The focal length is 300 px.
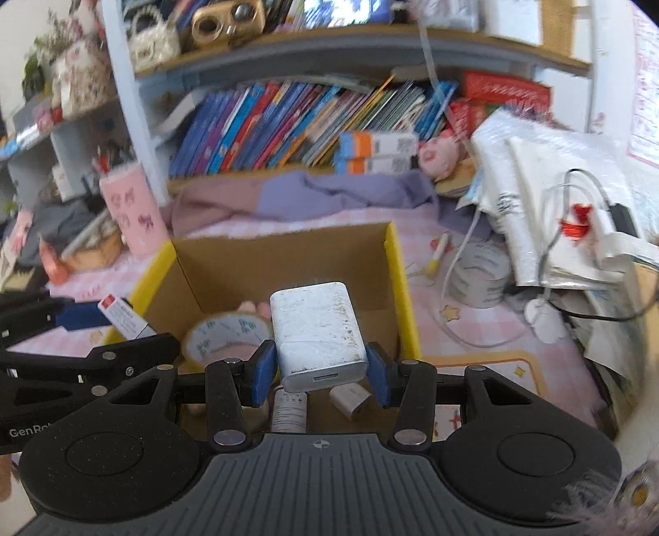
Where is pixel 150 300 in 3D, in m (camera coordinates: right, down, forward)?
(-0.160, 0.025, 0.263)

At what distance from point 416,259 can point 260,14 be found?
49.1 centimetres

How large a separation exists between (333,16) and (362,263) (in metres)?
0.423

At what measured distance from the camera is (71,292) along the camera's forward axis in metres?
0.446

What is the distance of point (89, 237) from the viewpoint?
1.643ft

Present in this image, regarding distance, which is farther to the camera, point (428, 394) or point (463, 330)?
point (463, 330)

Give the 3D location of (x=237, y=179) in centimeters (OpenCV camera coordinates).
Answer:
(-15.5, -18.0, 55.6)

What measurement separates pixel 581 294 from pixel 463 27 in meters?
0.430

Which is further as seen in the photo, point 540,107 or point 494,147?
point 540,107

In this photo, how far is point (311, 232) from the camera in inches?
11.46

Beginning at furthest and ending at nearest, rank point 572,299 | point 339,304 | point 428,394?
1. point 572,299
2. point 339,304
3. point 428,394

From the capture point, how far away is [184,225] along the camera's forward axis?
52.9 cm

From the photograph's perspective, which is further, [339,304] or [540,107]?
[540,107]

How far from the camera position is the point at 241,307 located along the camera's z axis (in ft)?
1.082

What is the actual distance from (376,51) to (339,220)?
16.19 inches

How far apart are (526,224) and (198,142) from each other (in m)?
0.648

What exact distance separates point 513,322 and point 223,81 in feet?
2.668

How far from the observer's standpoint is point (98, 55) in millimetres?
428

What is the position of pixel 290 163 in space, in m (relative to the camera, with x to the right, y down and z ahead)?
(-0.060, -0.240, 0.634)

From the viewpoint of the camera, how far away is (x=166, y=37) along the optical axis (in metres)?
0.402

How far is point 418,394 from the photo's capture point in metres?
0.075

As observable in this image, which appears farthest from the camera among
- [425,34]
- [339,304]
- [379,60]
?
[379,60]

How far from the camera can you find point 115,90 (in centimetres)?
52.0
